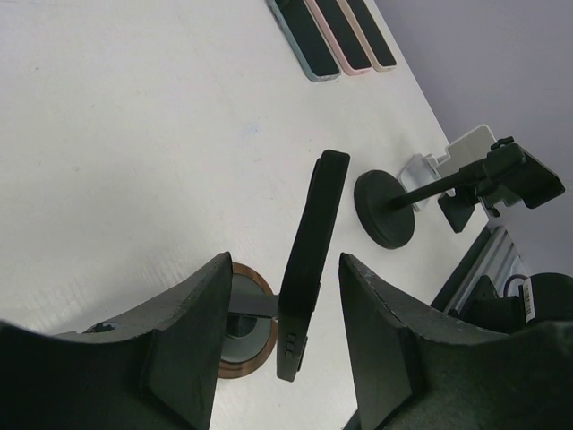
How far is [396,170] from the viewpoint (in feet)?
1.790

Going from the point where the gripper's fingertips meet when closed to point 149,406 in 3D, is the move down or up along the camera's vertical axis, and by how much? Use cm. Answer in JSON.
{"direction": "down", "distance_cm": 1.8}

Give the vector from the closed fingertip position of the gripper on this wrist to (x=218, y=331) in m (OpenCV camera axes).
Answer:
(-0.022, 0.020, -0.031)

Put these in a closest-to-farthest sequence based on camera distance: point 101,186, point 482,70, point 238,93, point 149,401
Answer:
point 149,401
point 101,186
point 238,93
point 482,70

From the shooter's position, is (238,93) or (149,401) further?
(238,93)

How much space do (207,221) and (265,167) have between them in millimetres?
99

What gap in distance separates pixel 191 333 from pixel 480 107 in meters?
0.789

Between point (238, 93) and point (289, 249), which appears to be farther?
point (238, 93)

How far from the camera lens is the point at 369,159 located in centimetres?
50.8

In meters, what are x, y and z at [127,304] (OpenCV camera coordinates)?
(-0.114, 0.059, 0.248)

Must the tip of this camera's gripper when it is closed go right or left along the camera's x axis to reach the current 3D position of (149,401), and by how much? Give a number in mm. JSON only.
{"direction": "left", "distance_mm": 24}

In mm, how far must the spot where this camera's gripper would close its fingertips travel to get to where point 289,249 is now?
209

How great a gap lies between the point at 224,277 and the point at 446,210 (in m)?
0.557

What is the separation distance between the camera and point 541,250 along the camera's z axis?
72.9 centimetres

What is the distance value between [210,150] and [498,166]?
27.6cm

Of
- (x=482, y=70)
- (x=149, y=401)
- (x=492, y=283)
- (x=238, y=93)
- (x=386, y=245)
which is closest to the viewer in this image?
(x=149, y=401)

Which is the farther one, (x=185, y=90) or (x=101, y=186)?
(x=185, y=90)

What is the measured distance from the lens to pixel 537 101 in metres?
0.646

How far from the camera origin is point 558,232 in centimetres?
70.0

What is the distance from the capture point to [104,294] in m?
0.240

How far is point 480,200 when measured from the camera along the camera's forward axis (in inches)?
25.59

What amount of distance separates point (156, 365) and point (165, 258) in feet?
0.730

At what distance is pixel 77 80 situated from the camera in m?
0.276

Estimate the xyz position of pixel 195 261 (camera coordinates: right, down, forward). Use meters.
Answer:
(-0.077, 0.034, 0.291)

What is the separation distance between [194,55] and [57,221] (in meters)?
0.220

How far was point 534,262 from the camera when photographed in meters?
0.747

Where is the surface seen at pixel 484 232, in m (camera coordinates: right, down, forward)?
(0.402, 0.024, 0.715)
